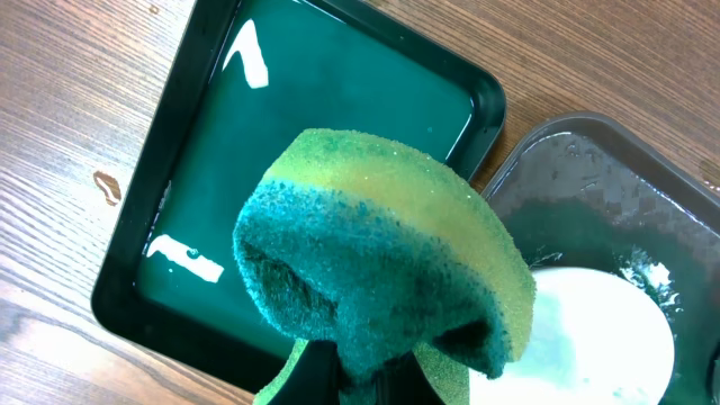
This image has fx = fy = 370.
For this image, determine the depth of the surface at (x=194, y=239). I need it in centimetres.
around 27.7 cm
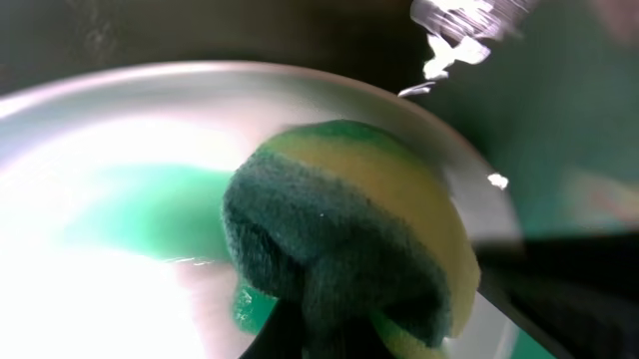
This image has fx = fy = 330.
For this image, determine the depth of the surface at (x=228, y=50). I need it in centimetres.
around 7.2 cm
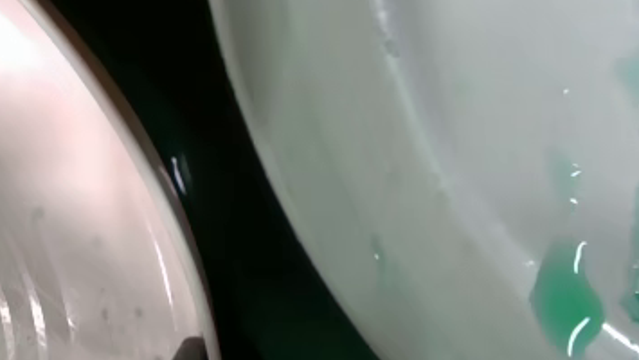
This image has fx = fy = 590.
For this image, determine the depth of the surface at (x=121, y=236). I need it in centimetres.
around 9.5 cm
